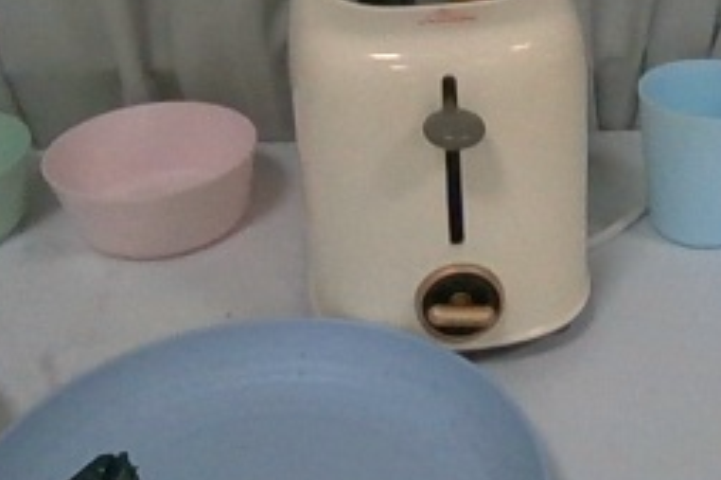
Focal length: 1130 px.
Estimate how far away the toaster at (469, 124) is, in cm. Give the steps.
True size ≈ 12.6 cm
Edge pixels: (297, 127), (586, 123)
Size in the image = √((586 - 297)² + (127 - 123)²) = 289 px
Depth = focal length · true size / size in the image = 1130 · 12.6 / 289 = 49.3 cm
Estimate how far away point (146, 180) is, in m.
0.676
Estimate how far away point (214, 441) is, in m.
0.485
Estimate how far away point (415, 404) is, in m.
0.491
